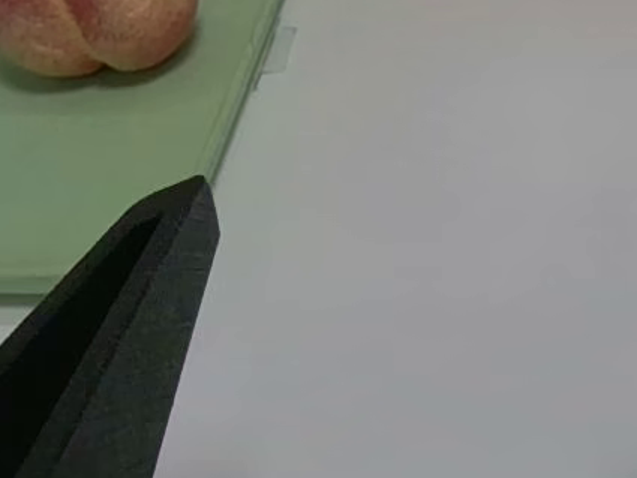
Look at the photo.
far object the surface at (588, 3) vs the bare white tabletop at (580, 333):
The surface at (588, 3)
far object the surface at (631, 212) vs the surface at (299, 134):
The surface at (299, 134)
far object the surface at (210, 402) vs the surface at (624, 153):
The surface at (624, 153)
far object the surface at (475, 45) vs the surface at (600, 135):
The surface at (475, 45)
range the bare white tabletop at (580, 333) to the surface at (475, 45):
14.3 cm
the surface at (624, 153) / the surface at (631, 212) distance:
2.8 cm
